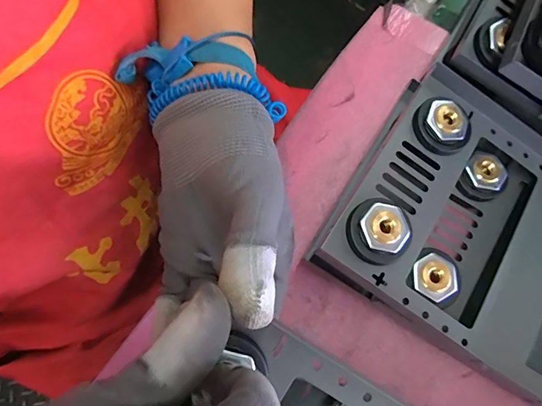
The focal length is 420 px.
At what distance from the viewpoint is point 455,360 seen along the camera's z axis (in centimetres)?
26.7

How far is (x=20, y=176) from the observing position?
215mm

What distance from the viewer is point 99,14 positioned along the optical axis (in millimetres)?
222

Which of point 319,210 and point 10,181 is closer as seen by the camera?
point 10,181

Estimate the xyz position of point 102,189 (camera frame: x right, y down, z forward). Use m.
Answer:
(-0.097, -0.008, 0.254)

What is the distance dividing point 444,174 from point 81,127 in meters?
0.21

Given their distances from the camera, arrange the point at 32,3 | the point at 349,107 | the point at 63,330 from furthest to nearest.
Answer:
the point at 63,330 → the point at 349,107 → the point at 32,3

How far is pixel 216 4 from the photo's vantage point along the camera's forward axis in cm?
26.4

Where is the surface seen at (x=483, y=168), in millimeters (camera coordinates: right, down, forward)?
(143, -24, 275)

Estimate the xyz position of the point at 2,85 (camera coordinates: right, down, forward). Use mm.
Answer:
(-115, -51, 191)

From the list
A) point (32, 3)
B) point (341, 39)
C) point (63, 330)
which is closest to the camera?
point (32, 3)

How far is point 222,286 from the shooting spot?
0.17m

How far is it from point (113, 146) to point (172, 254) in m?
0.07

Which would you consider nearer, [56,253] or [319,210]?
[56,253]

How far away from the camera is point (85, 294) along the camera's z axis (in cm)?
30.8

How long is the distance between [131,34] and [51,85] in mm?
61

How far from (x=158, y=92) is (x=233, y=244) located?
116 millimetres

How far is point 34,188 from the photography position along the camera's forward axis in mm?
223

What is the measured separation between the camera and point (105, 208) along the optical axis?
262mm

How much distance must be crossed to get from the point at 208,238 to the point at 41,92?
4.04 inches

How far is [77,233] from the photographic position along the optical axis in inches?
10.09

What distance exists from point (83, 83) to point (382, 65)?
22.3 cm

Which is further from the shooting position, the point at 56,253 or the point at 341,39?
the point at 341,39
